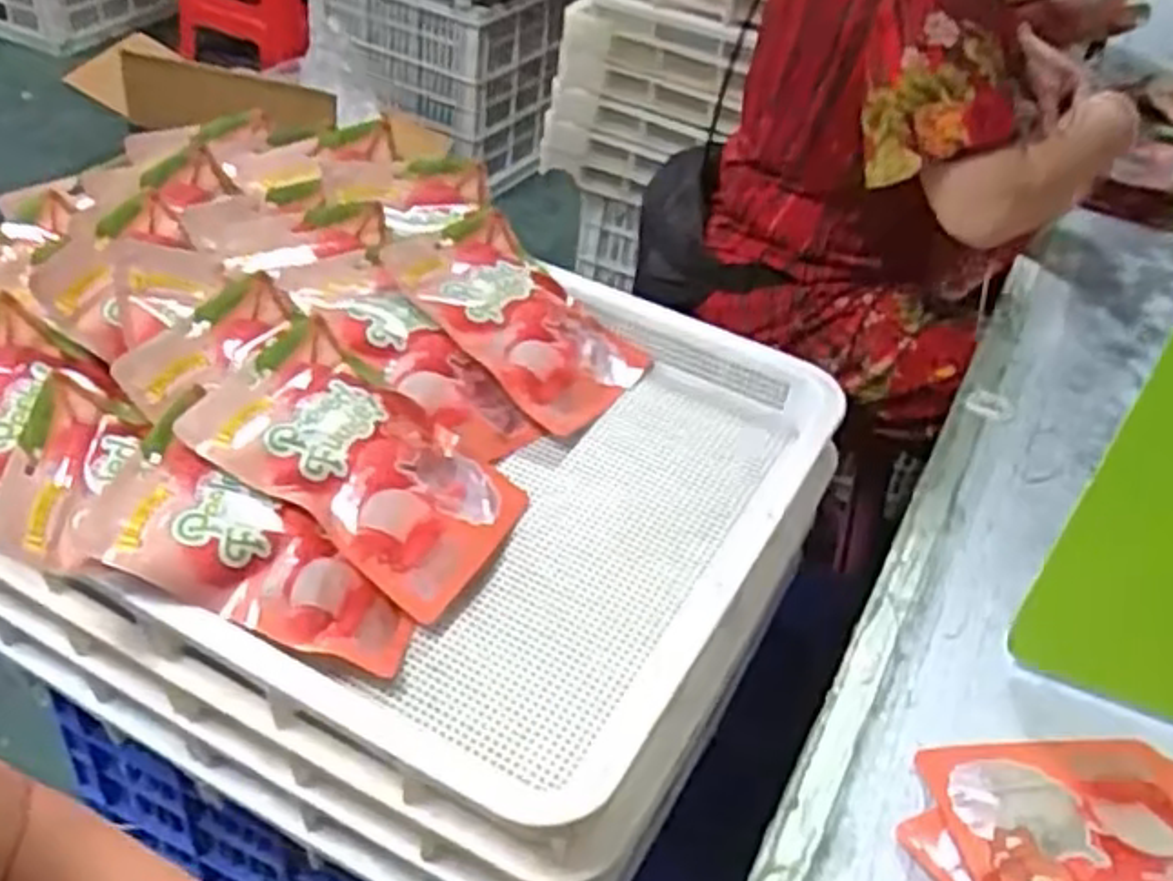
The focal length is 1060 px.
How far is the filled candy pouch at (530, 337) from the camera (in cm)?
91.9
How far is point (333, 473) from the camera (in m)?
0.751
